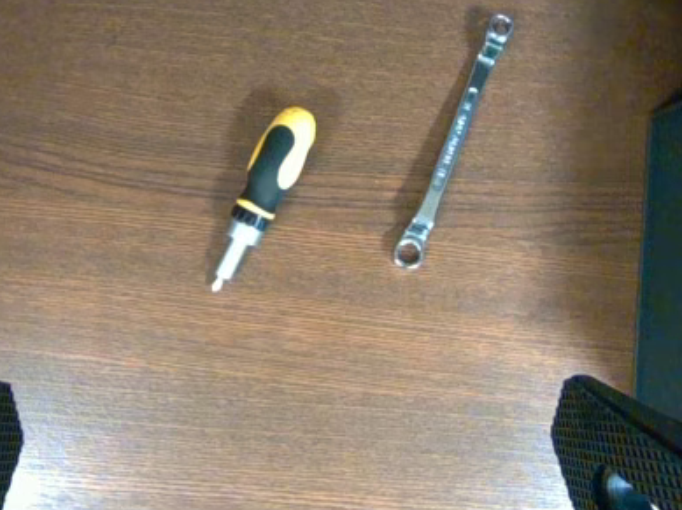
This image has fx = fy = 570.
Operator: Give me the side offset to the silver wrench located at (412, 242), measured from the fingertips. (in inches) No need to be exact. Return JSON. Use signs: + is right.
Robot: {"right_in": 3}
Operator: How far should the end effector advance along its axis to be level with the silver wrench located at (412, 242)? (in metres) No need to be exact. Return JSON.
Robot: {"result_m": 0.23}
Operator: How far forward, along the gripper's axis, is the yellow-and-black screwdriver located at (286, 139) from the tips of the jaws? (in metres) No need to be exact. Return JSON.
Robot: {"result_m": 0.24}
